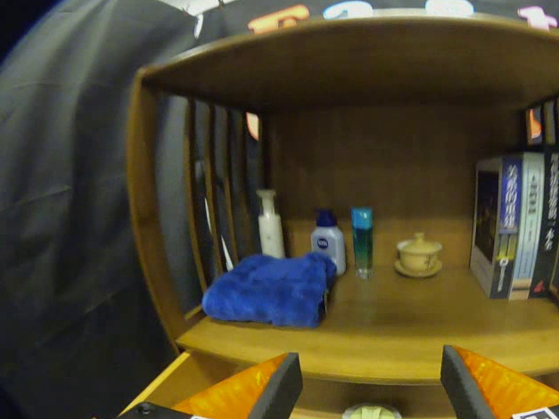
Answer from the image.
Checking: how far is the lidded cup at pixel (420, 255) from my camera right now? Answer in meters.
0.463 m
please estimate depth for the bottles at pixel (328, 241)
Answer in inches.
21.6 in
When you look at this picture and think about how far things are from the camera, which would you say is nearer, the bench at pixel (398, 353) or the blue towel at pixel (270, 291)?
the bench
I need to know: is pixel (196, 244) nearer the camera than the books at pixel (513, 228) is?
no
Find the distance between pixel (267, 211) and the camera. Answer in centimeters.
59.0 cm
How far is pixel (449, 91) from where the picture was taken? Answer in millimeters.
391 mm
